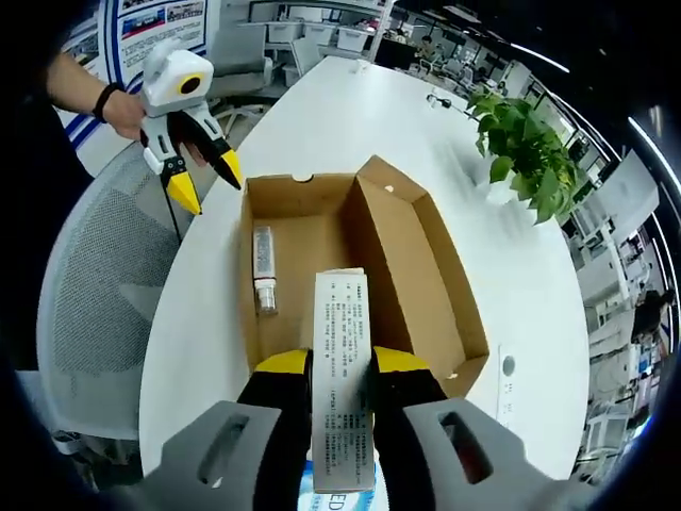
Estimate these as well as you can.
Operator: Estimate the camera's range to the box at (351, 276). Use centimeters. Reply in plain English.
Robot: About 11.9 centimetres from the camera.
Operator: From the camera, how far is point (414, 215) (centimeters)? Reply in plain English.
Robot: Somewhere near 37.7 centimetres.
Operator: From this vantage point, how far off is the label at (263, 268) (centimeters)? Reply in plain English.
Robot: Estimated at 27.2 centimetres.
